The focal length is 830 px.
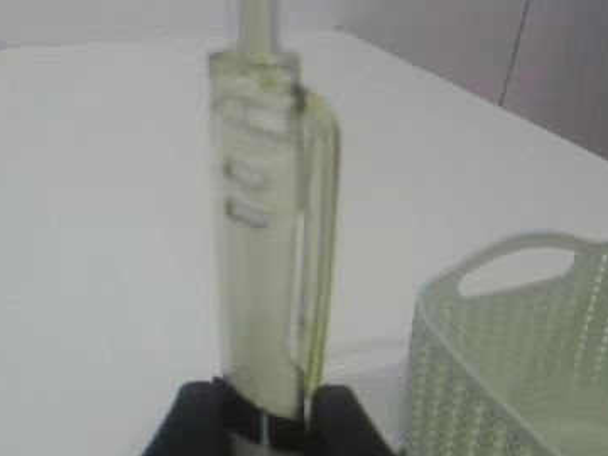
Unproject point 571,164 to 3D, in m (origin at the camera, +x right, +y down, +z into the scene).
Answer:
(0.217, -0.052, 0.696)

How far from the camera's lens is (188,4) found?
0.86 meters

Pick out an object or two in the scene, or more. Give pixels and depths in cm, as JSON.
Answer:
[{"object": "translucent pen", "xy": [266, 338], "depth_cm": 10.3}]

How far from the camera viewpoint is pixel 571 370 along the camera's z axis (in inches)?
15.69

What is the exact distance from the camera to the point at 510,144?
0.72 meters

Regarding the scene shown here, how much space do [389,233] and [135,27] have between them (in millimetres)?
424

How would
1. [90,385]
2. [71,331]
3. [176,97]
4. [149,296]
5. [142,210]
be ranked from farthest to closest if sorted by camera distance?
[176,97] > [142,210] > [149,296] > [71,331] > [90,385]

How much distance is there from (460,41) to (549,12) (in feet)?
0.49

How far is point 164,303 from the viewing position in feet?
1.47

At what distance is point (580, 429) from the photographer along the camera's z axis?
0.40 m

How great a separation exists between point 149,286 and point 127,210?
0.09 metres

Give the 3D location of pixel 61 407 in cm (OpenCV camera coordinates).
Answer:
(-10.9, 8.1, 36.8)

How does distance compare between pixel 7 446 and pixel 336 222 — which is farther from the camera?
pixel 336 222

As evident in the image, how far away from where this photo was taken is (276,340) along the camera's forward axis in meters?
0.10

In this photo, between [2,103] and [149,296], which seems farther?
[2,103]

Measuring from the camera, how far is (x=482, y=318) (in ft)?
1.18

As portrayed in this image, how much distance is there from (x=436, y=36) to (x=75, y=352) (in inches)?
30.75

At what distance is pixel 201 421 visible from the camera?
10.4 centimetres
